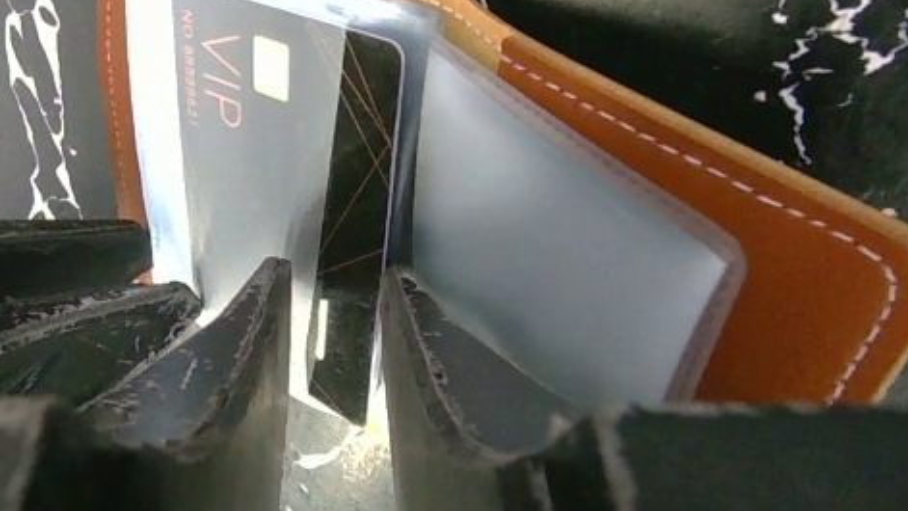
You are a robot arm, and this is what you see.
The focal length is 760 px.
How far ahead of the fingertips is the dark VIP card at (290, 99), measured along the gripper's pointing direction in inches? 0.8
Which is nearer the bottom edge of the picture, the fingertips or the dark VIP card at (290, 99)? The fingertips
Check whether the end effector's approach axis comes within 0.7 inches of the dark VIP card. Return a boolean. False
